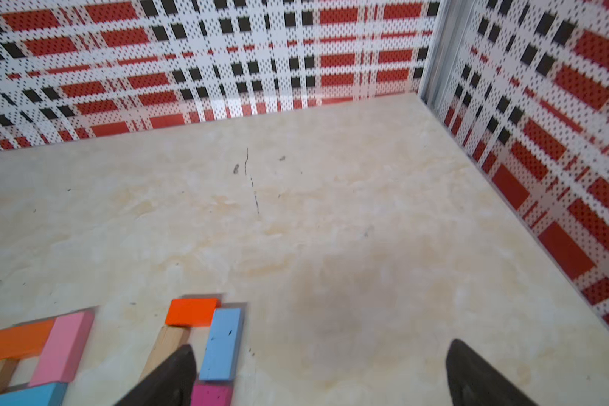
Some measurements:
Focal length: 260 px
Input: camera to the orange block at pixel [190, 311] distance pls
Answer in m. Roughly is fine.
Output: 0.27 m
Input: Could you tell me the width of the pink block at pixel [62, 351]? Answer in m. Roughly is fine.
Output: 0.04 m
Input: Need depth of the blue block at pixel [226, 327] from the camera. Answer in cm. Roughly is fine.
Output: 26 cm
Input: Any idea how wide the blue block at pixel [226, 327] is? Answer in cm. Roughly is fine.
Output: 3 cm
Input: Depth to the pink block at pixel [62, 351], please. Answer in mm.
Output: 250 mm
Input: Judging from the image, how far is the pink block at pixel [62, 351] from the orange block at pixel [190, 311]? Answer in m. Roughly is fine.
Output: 0.12 m
